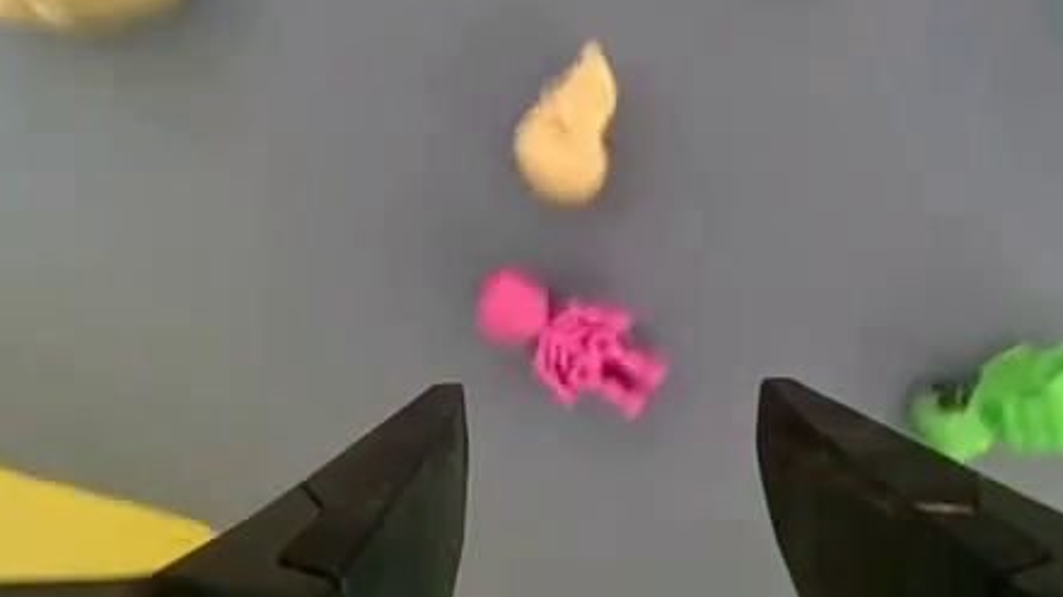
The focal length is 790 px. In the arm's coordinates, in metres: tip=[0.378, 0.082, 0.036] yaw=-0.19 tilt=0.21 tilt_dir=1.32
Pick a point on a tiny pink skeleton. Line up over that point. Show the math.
Tiny pink skeleton: at (590, 358)
Where the gripper would land: (592, 376)
Offset right in the image ~ -0.001 m
Offset up in the image ~ 0.003 m
Image right, in the arm's axes = (cos(yaw), sin(yaw)) = (cos(-0.19), sin(-0.19)) = (0.982, -0.189)
Image up, in the arm's axes = (-sin(yaw), cos(yaw)) = (0.189, 0.982)
Move = offset right * image right + offset up * image up = -0.001 * (0.982, -0.189) + 0.003 * (0.189, 0.982) = (0.000, 0.003) m
Goal = tip + move = (0.378, 0.082) + (0.000, 0.003) = (0.378, 0.085) m
Length of the move = sqrt(0.000**2 + 0.003**2) = 0.003 m
Lined up before moving (within 0.02 m)? 0.003 < 0.02, so yes
